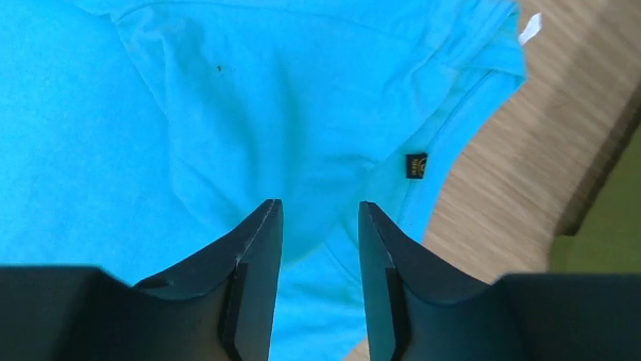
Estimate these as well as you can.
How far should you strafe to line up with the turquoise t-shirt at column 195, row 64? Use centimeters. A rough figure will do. left 7 centimeters
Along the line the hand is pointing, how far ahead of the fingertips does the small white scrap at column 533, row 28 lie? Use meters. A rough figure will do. 0.18 meters
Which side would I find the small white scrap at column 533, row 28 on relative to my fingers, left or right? right
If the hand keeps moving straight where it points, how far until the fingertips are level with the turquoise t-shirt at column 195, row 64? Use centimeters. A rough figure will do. 10 centimeters
